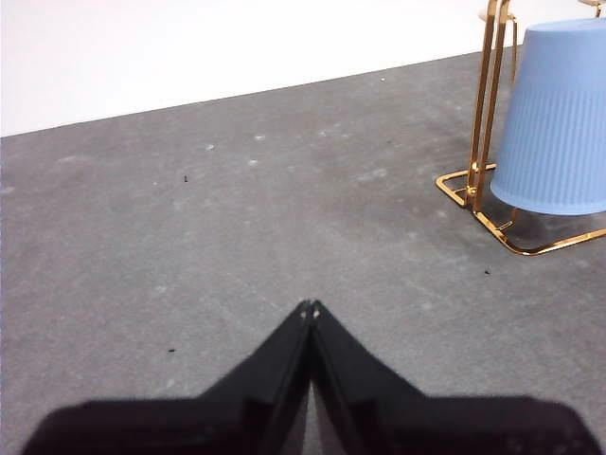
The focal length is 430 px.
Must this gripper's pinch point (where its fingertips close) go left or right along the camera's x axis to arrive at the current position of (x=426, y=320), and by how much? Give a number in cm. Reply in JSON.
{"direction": "right", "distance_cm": 7.6}

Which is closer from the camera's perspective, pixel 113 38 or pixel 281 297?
pixel 281 297

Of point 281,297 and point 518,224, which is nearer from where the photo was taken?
point 281,297

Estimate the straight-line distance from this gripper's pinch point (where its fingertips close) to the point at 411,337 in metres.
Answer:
0.157

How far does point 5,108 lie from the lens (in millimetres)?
653

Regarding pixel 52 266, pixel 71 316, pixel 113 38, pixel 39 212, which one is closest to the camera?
pixel 71 316

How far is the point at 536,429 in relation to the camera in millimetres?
52

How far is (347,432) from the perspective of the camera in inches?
2.95

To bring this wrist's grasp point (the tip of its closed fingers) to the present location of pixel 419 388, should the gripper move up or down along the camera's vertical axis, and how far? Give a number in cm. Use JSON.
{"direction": "down", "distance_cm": 6.2}

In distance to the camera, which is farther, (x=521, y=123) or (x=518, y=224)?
(x=518, y=224)

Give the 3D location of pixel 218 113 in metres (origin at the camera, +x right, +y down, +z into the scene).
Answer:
(-0.139, -0.174, 0.652)

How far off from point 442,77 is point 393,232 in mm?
407

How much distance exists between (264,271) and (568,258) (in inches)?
8.79

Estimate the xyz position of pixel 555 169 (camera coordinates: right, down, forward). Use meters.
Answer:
(0.153, -0.037, 0.270)

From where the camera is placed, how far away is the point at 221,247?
370 mm

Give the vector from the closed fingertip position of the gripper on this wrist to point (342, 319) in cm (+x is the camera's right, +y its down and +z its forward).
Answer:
(2.2, 3.5, 15.5)

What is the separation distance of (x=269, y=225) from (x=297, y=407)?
0.957 feet

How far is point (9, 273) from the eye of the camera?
14.67 inches

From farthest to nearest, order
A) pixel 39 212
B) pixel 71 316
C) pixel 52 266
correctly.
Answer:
pixel 39 212 > pixel 52 266 > pixel 71 316

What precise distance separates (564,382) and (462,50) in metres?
0.665

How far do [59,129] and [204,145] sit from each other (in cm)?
28.4

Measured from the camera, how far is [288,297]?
312mm

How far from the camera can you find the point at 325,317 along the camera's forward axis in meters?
0.117

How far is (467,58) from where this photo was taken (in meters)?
0.721

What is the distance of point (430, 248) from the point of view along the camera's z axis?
339 millimetres

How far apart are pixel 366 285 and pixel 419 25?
0.571 m

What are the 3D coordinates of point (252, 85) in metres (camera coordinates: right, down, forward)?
(-0.096, -0.236, 0.715)
